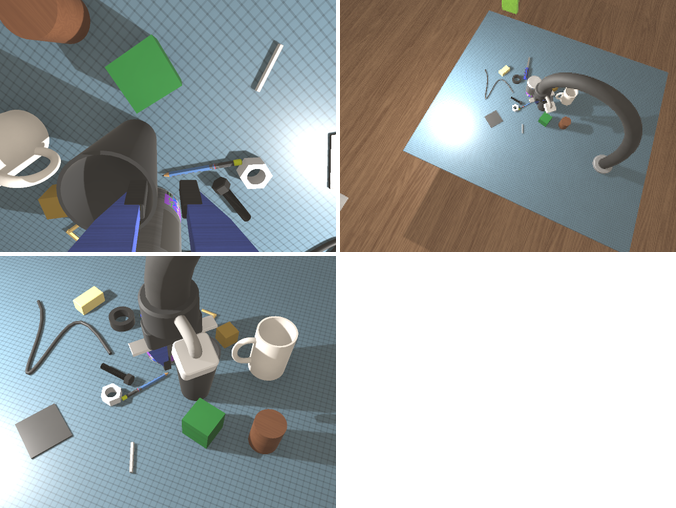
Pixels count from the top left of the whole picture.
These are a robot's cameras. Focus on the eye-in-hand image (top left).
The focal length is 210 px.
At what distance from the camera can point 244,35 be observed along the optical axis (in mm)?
209

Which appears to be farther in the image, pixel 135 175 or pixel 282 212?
pixel 282 212

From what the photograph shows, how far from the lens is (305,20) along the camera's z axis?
0.203m

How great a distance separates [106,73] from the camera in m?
0.227

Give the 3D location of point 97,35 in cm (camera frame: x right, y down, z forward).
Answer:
(-7.3, -9.4, 21.5)

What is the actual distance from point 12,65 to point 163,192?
22.5 centimetres

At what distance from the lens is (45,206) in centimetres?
25.1

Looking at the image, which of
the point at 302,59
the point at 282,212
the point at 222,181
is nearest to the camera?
the point at 302,59

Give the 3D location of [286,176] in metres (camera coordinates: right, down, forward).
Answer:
(0.146, 0.063, 0.258)

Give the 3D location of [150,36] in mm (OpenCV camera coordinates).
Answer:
(-14, -73, 169)

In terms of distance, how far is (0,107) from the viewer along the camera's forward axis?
245 mm

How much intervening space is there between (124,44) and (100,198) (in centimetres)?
15.3

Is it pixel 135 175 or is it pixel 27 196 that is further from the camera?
pixel 27 196

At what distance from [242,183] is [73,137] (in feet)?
0.713

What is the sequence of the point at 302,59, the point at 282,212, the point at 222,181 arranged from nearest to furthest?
the point at 302,59
the point at 222,181
the point at 282,212

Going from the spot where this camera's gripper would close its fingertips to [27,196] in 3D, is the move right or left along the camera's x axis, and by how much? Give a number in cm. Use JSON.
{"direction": "left", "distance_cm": 19.0}

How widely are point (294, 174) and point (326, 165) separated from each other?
3.8 cm

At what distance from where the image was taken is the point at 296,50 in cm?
21.2

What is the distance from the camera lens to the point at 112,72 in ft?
0.588

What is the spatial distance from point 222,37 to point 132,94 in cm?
11.0

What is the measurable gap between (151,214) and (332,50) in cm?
23.5

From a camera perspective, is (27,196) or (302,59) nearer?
(302,59)

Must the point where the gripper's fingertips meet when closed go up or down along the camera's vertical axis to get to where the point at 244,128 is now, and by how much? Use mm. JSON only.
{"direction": "up", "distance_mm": 32}

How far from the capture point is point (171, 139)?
249 millimetres

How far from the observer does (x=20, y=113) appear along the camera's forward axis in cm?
23.6

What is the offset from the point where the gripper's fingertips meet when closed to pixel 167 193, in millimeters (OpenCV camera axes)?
(2, 50, 137)

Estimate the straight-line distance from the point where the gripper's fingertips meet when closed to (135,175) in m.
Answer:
0.104
